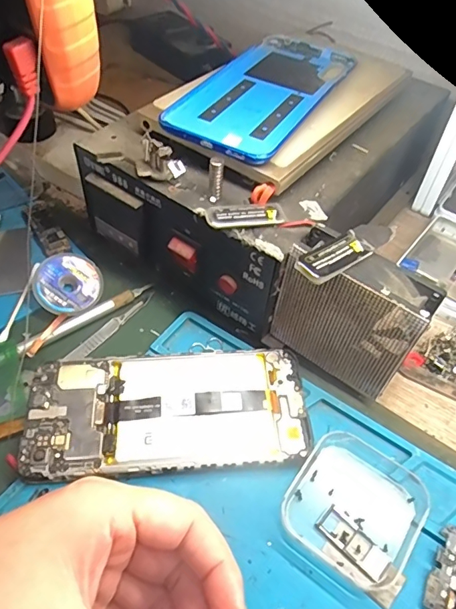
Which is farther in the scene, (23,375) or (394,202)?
(394,202)

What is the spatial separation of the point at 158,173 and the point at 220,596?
0.22 meters

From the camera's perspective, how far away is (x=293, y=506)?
0.25m

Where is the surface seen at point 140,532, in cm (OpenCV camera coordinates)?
(-3.4, 8.8, 18.3)

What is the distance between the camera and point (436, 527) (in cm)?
24.7

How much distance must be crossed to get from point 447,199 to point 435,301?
20.4 cm

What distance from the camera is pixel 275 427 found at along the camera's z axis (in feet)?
0.89

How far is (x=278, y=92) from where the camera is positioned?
32.6 cm

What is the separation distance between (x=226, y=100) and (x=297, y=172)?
3.20 inches

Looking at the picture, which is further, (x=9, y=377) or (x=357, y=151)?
(x=357, y=151)

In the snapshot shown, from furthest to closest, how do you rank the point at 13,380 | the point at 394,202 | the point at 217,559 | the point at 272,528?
the point at 394,202 → the point at 13,380 → the point at 272,528 → the point at 217,559

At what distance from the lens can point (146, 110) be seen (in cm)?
31.0

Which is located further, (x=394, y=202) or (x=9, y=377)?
(x=394, y=202)

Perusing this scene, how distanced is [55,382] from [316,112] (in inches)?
9.38

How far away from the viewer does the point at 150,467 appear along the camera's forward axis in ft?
0.83

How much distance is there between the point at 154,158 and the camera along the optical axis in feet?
0.93

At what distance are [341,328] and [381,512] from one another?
10.0cm

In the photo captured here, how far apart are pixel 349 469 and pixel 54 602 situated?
0.16 m

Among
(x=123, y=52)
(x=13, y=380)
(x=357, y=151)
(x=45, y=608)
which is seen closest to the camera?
(x=45, y=608)

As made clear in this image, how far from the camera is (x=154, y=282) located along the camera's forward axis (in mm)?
345

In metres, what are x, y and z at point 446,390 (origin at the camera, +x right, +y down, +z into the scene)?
(0.142, 0.056, 0.308)

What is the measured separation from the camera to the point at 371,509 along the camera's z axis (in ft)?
0.82

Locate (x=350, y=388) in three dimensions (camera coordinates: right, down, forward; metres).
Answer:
(0.079, 0.054, 0.304)
